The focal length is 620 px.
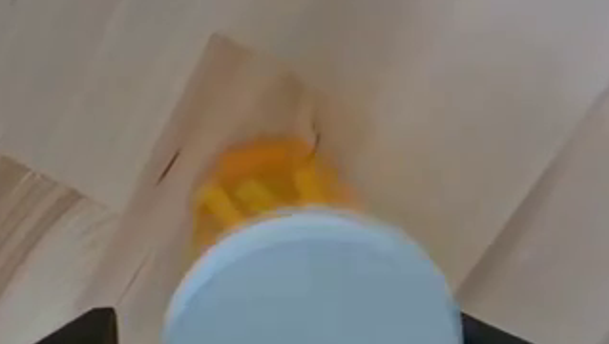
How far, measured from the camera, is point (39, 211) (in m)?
0.143

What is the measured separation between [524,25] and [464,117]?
0.024m

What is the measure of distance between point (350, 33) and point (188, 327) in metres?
0.083

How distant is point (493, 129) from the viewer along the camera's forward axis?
15.7 centimetres

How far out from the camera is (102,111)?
0.457 feet

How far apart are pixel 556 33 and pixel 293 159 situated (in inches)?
2.61

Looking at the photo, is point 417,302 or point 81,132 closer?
point 417,302

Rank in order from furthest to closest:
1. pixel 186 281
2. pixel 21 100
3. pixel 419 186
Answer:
pixel 419 186 > pixel 21 100 > pixel 186 281

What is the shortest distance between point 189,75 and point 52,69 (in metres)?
0.031

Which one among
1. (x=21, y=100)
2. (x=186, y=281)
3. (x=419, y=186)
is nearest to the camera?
(x=186, y=281)

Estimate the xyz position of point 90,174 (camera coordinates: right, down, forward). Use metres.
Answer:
(-0.051, 0.001, 0.143)

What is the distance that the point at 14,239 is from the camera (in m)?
0.144

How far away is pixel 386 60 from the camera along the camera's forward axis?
148 millimetres

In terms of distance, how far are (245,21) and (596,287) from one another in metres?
0.117

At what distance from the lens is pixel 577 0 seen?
0.151 meters

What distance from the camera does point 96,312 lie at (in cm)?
9.9

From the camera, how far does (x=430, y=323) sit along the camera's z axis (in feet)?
0.297

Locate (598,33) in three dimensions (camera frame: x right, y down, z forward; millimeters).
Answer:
(66, -31, 154)

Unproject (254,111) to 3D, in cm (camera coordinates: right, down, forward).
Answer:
(-1.2, -1.4, 14.6)

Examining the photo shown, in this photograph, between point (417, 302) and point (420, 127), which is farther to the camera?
point (420, 127)

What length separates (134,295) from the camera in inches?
6.05

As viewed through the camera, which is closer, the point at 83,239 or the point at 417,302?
the point at 417,302

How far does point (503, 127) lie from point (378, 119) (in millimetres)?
30
